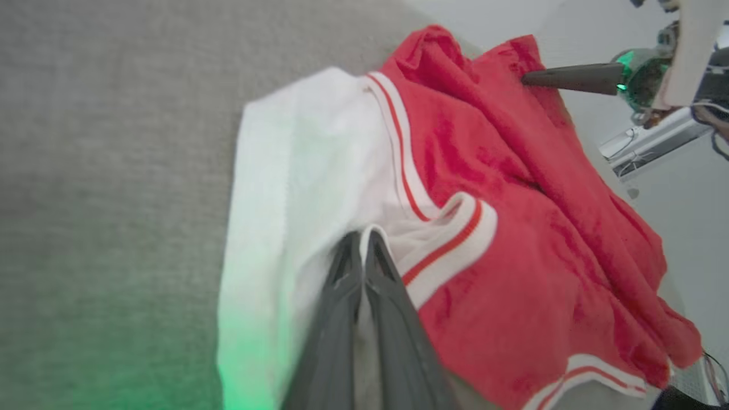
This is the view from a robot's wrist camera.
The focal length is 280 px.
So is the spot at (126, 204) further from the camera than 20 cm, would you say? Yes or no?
no
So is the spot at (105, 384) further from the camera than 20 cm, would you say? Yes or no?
no
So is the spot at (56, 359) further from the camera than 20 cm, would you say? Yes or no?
no
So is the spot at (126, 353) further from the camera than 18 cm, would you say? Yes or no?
no
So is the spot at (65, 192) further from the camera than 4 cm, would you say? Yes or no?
yes
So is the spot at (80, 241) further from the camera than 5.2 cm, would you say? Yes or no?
yes
